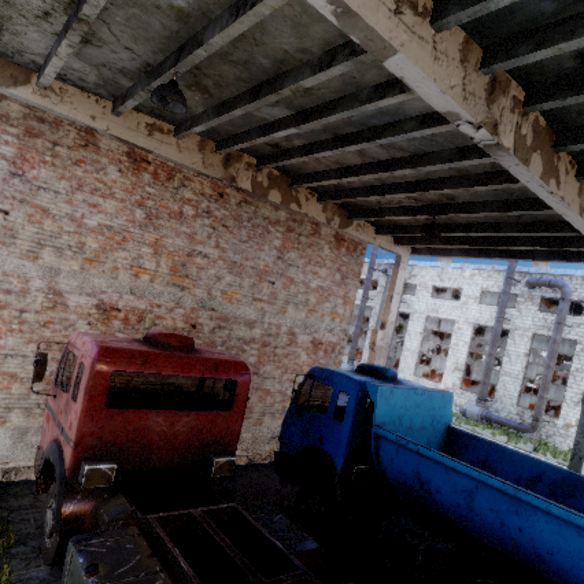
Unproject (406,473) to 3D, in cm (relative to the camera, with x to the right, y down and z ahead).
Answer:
(219, 346, 786)

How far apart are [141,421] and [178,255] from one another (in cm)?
518

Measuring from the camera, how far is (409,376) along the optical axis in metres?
35.5

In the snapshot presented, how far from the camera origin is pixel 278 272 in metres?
13.3

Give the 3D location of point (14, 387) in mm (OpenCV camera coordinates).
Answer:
(-5766, 2058, 9703)

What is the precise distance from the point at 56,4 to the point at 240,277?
708cm

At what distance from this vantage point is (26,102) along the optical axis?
910cm

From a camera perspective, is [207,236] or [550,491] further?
[207,236]

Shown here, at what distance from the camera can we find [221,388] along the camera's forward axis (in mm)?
12467

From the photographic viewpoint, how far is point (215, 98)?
28.0ft

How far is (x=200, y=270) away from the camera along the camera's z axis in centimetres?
1187

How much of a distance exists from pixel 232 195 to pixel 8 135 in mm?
4788

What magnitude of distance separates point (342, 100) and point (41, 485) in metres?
8.29

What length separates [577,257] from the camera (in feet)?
36.0

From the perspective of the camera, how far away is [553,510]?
18.3ft

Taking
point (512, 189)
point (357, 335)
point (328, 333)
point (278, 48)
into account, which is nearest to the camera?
point (278, 48)

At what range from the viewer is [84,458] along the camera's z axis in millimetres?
6858

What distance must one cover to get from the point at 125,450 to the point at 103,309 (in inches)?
170

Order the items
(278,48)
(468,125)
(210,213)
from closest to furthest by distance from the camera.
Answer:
(468,125)
(278,48)
(210,213)

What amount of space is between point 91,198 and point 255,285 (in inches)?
180

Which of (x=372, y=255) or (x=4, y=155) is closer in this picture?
(x=4, y=155)

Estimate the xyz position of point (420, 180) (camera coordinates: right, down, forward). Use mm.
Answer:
(2923, -2474, 9907)
